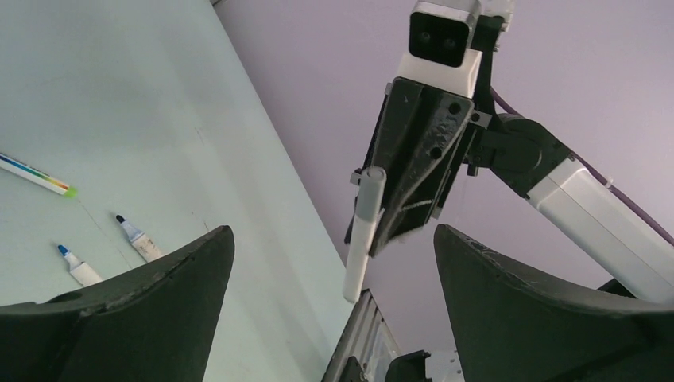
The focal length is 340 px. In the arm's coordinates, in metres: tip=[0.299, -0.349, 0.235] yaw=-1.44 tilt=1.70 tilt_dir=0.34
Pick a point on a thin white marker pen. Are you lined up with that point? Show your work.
Thin white marker pen: at (373, 177)
Going straight down, the gripper lands at: (34, 370)
Gap right in the image ≈ 0.007 m
Gap up in the image ≈ 0.036 m
Image right, in the arm's axes = (cos(yaw), sin(yaw)) = (cos(-1.44), sin(-1.44)) = (0.130, -0.991)
Image up, in the arm's axes = (-sin(yaw), cos(yaw)) = (0.991, 0.130)
Move = gap right · image right + gap up · image up = 0.007 · (0.130, -0.991) + 0.036 · (0.991, 0.130) = (0.037, -0.002) m
Target = tip + move = (0.299, -0.349) + (0.037, -0.002) = (0.336, -0.351) m
Length of the move = √(0.037² + (-0.002)²) = 0.037 m
Lined up (within 0.02 m)? 0.037 ≥ 0.02, so no
